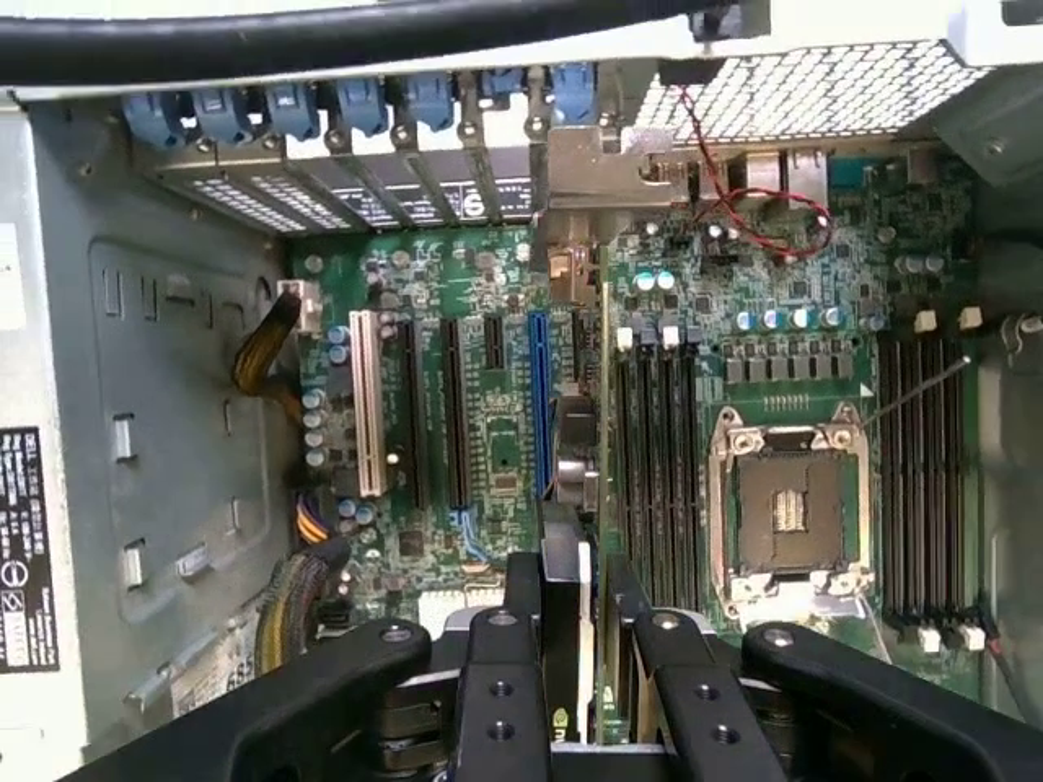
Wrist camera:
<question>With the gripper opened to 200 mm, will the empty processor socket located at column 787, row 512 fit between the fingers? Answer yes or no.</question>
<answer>Yes</answer>
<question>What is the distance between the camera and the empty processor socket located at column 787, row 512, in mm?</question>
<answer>305 mm from the camera.</answer>
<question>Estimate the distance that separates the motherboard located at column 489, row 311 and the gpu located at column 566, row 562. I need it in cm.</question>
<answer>Around 18.9 cm.</answer>
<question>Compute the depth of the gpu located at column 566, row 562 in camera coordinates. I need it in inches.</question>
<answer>The camera is 5.3 in from the gpu located at column 566, row 562.</answer>
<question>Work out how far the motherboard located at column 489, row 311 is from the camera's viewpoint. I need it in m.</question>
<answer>0.307 m from the camera.</answer>
